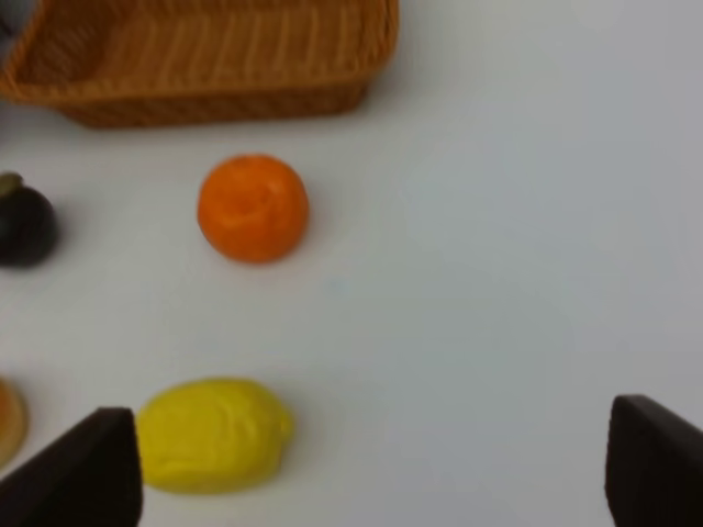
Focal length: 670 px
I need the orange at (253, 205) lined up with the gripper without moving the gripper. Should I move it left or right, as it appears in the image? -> Right.
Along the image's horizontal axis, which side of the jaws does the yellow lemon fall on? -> Left.
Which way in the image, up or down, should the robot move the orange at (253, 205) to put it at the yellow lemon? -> Down.
